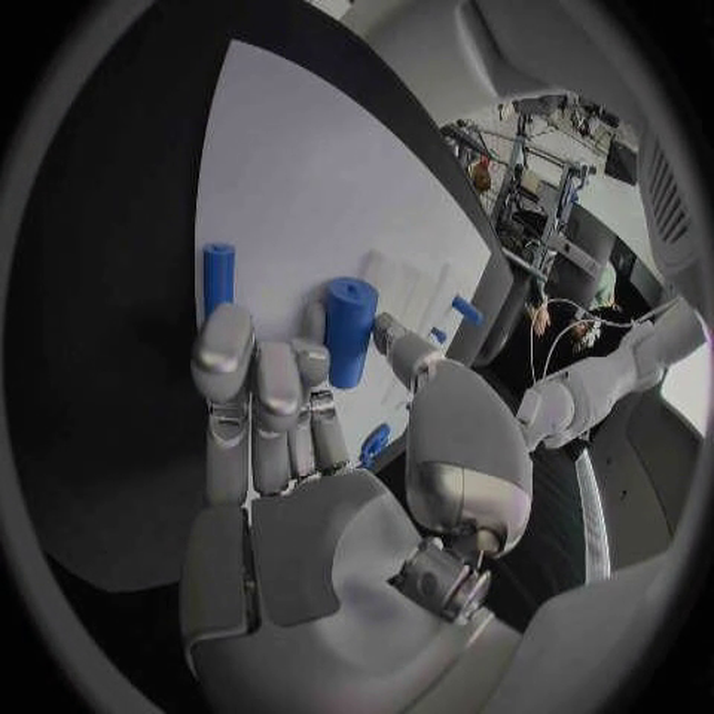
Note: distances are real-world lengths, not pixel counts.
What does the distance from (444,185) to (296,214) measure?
140 mm

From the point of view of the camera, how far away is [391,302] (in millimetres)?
176

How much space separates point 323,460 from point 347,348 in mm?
60

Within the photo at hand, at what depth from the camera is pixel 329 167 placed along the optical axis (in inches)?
3.50

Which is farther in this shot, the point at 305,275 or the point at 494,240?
the point at 494,240

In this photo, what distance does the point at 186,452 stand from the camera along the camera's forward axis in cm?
12.1

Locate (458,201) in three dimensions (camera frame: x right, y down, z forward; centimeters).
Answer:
(11.1, -12.9, 16.6)

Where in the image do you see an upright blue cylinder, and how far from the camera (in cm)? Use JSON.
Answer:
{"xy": [350, 329], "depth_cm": 12.6}

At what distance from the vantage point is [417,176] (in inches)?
4.81

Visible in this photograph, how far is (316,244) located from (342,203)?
26 mm

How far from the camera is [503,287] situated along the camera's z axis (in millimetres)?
468

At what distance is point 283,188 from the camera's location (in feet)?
0.269

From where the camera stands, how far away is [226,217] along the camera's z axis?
7.4cm

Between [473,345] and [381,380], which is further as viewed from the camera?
[473,345]

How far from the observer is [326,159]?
8.6cm

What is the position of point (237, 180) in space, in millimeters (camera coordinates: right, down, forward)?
(-52, -64, 68)

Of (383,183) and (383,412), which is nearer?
(383,183)

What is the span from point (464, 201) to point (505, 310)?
1.309 metres
